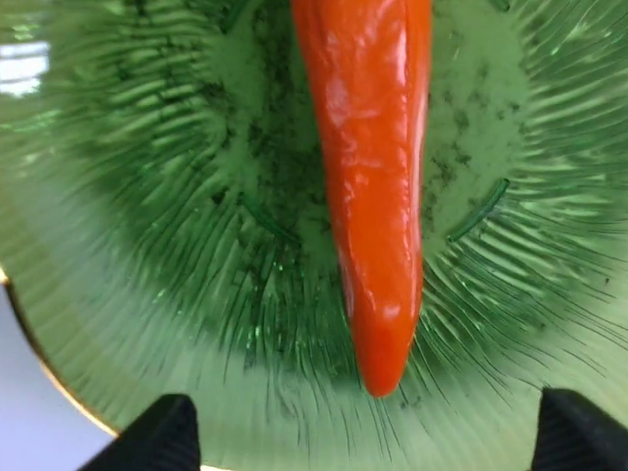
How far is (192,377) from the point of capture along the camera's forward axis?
23.9 centimetres

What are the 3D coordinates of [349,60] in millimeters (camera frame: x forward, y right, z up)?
(189, 9, 47)

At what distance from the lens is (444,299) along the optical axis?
24.1cm

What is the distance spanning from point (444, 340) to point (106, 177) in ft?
0.415

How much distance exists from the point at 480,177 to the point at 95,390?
0.142m

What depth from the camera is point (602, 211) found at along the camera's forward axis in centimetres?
22.5

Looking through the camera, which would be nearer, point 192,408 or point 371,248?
point 192,408

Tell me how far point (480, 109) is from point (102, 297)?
0.138m

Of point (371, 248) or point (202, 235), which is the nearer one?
point (371, 248)

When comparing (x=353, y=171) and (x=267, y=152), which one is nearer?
(x=353, y=171)

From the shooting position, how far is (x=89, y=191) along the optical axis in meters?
0.238

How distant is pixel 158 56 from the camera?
9.28 inches

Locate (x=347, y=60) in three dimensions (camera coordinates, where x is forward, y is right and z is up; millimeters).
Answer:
(190, 9, 47)

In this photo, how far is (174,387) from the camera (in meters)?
0.236

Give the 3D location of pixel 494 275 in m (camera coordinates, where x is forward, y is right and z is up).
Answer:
(0.238, 0.062, -0.014)

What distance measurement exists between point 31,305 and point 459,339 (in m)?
0.139

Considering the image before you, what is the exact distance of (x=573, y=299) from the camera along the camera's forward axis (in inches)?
9.06

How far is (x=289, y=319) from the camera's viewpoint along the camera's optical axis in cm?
24.8

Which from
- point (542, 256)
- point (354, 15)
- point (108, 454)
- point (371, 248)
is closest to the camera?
point (108, 454)

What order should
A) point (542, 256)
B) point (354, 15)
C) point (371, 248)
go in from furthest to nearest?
point (542, 256) > point (371, 248) > point (354, 15)

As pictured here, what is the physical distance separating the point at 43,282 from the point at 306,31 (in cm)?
11.4

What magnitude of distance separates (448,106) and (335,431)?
0.114 metres

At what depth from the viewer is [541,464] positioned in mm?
110
